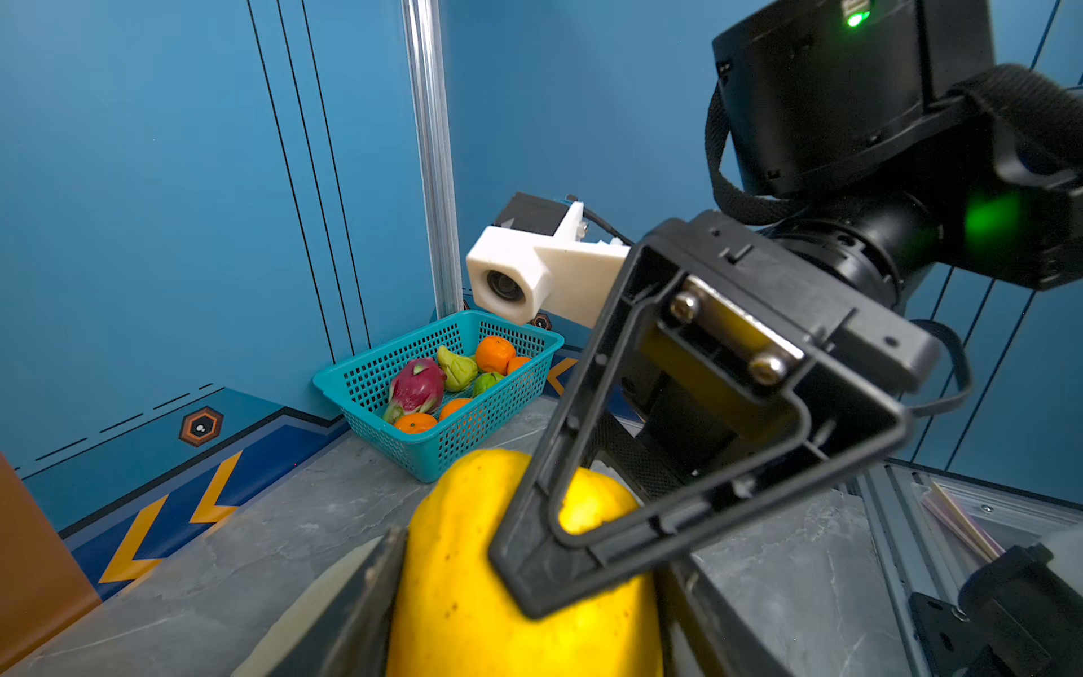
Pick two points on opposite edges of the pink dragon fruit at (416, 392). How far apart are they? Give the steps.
Real size: about 8.5 cm
Edge pixels: (390, 386), (442, 398)
Size in pixels = sqrt((442 - 390)^2 + (398 - 386)^2) = 53 px
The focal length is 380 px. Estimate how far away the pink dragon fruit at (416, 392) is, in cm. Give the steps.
Distance from the camera = focal length * real size / size in pixels = 380 * 8.5 / 53 = 60.9 cm
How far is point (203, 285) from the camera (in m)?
0.456
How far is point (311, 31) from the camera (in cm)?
51.2
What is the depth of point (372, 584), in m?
0.074
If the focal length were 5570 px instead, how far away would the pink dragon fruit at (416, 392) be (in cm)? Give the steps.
Distance from the camera = focal length * real size / size in pixels = 5570 * 8.5 / 53 = 893.3 cm
